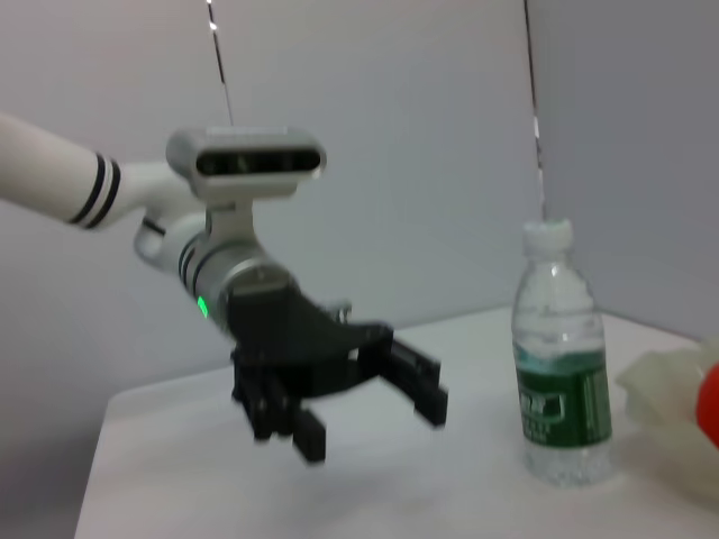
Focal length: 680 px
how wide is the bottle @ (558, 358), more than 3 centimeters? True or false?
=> true
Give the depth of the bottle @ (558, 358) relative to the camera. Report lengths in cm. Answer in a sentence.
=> The picture puts the bottle @ (558, 358) at a depth of 43.8 centimeters.
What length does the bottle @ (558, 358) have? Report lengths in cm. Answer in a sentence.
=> The span of the bottle @ (558, 358) along its longest direction is 17.6 centimeters.
